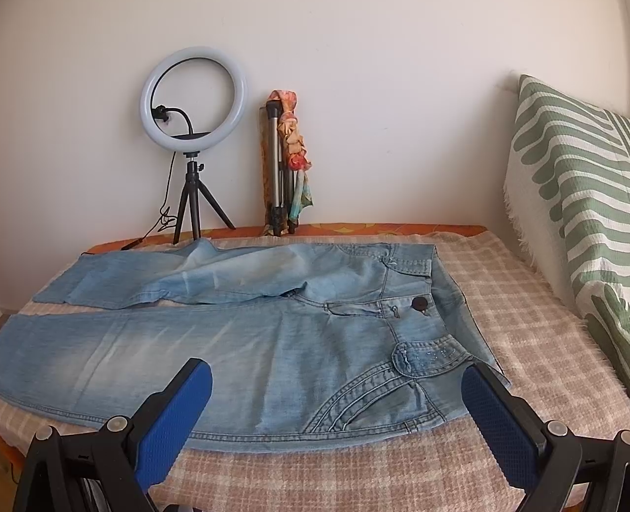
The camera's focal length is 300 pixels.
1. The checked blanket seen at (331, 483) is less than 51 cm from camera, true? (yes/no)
yes
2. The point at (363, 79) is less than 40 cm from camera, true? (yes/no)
no
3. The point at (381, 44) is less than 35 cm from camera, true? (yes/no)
no
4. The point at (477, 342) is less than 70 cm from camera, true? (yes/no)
yes
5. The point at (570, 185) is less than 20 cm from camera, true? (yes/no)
no
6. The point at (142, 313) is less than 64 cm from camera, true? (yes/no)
yes
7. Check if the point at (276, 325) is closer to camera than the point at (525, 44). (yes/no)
yes
